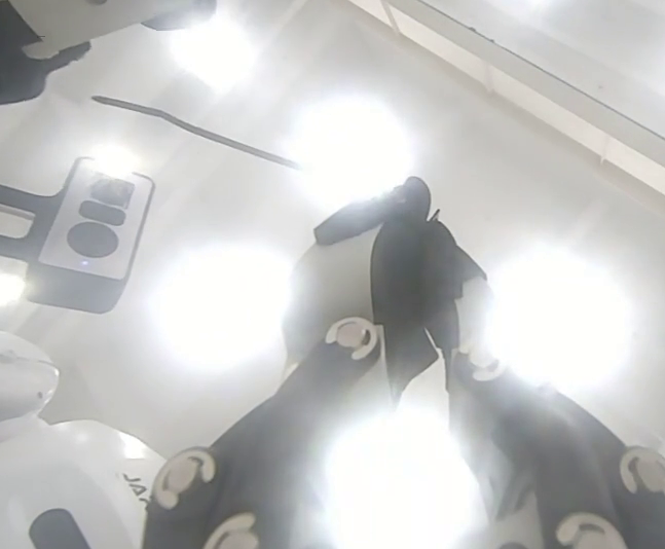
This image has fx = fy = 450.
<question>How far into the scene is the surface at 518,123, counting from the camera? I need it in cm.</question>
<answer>466.4</answer>
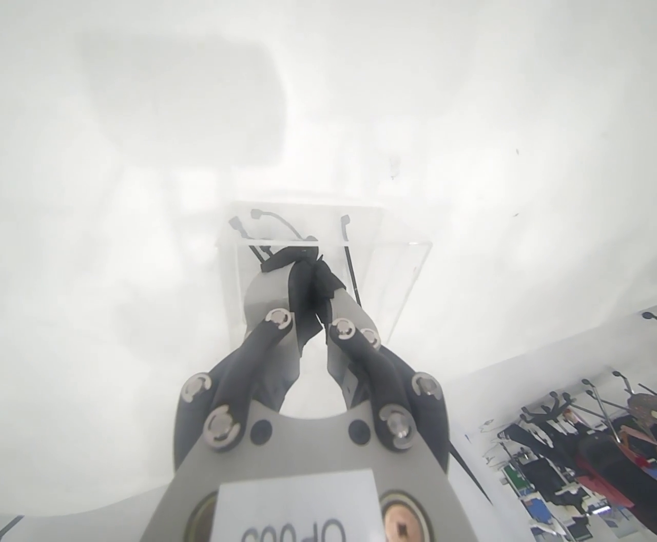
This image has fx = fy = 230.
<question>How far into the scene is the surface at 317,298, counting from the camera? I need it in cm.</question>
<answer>12.1</answer>
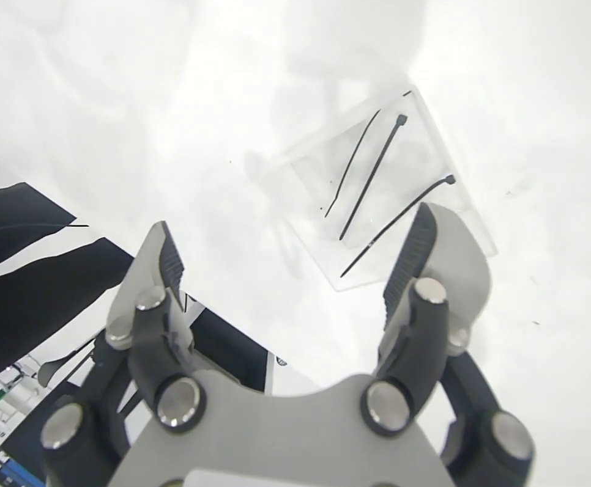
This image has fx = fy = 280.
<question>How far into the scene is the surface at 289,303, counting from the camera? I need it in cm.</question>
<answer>26.9</answer>
